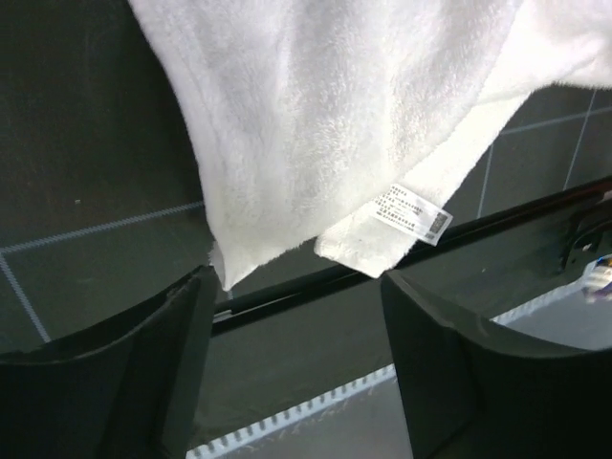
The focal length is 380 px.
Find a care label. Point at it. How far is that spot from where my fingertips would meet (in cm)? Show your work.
Where the fingertips would meet: at (298, 277), depth: about 14.9 cm
Care label: at (413, 212), depth: about 25.0 cm
Forward = object depth - fingertip depth = 25.0 - 14.9 = 10.1 cm
Right of the fingertips: about 7.4 cm
Down from the fingertips: about -3.1 cm
Straight-line distance = sqrt(forward^2 + right^2 + down^2) = sqrt(10.1^2 + 7.4^2 + (-3.1)^2) = 12.9 cm
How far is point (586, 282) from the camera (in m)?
0.445
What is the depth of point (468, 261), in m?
0.332
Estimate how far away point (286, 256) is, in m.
0.250
